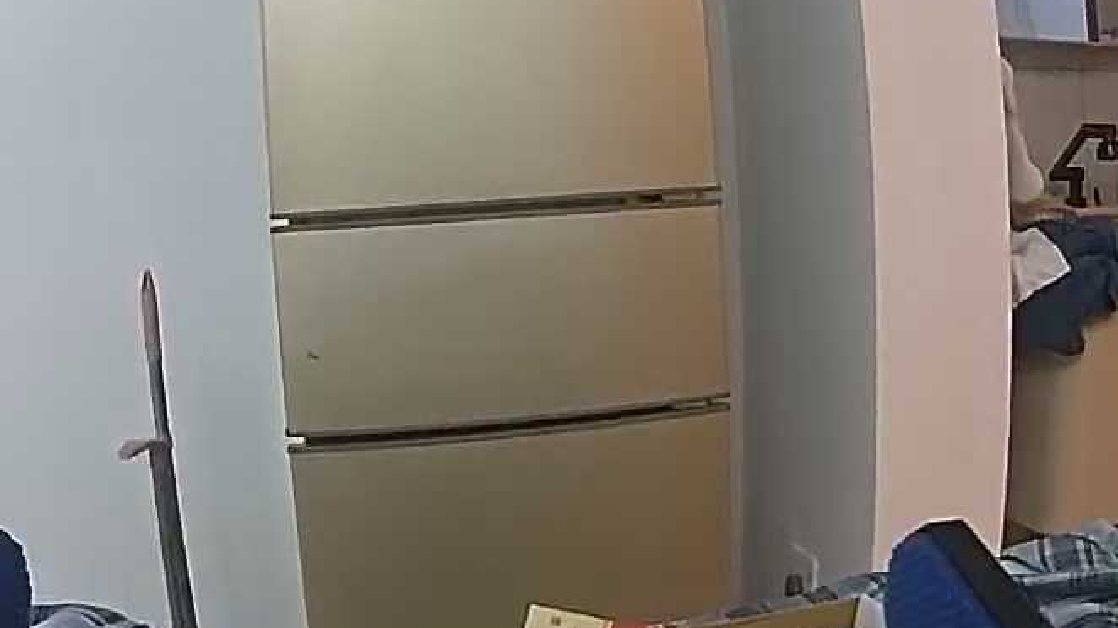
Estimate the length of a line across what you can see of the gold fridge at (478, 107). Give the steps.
Real size: about 51.9 cm
Opposite edges: (270, 117), (710, 97)
Size in pixels = sqrt((710 - 270)^2 + (117 - 97)^2) = 440 px
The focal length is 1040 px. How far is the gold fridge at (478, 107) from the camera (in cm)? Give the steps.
Depth = focal length * real size / size in pixels = 1040 * 51.9 / 440 = 122.7 cm
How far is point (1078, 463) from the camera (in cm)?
138.3
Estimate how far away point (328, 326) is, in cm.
115.9
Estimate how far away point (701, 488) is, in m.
1.22
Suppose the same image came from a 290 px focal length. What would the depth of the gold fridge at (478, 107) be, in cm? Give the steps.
Depth = focal length * real size / size in pixels = 290 * 51.9 / 440 = 34.2 cm
